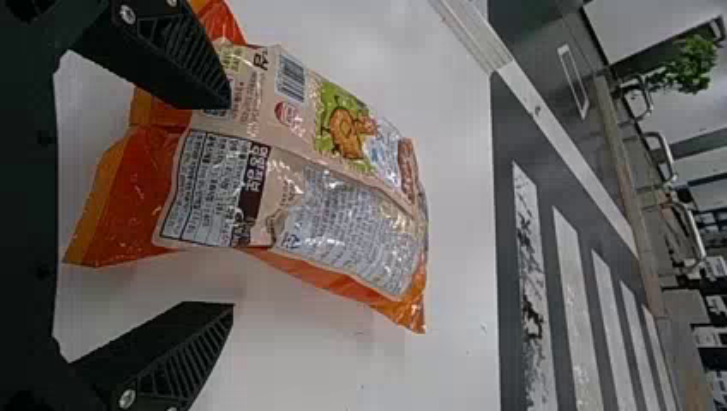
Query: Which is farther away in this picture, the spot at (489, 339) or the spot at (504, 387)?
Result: the spot at (504, 387)
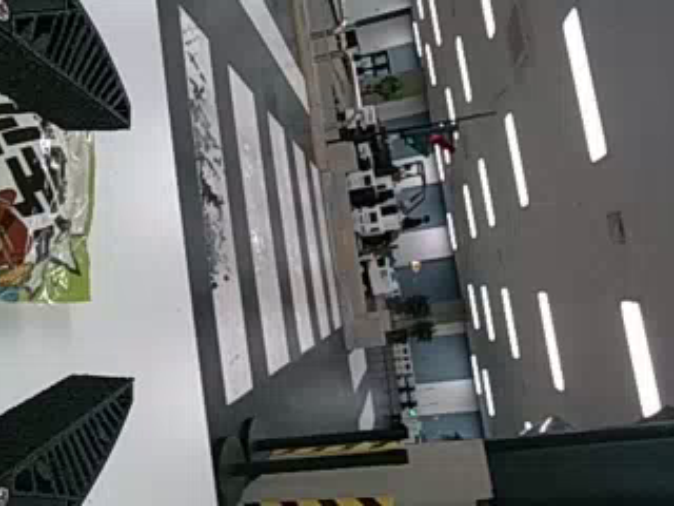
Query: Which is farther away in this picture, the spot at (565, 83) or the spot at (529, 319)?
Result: the spot at (529, 319)
